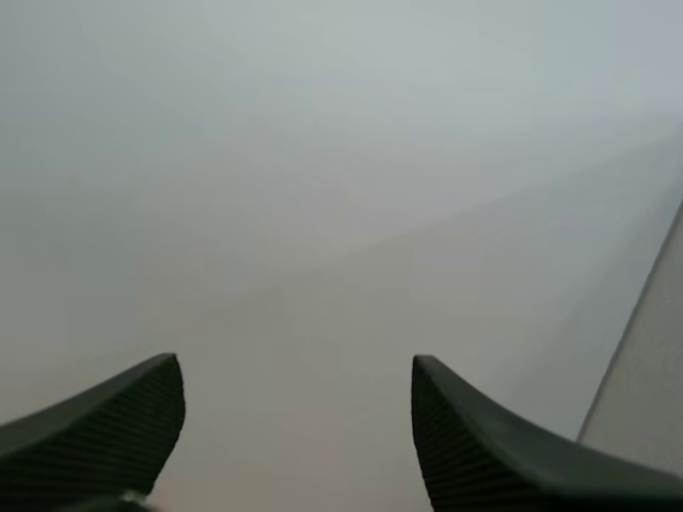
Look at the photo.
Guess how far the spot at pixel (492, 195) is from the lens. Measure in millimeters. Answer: 451 mm.
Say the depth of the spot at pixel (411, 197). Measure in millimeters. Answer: 444 mm.
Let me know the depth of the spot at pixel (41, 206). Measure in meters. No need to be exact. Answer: 0.42 m.
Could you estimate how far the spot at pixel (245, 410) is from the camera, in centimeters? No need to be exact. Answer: 47 cm.
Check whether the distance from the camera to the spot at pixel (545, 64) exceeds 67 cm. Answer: Nope.
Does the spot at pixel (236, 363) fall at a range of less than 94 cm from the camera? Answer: Yep.
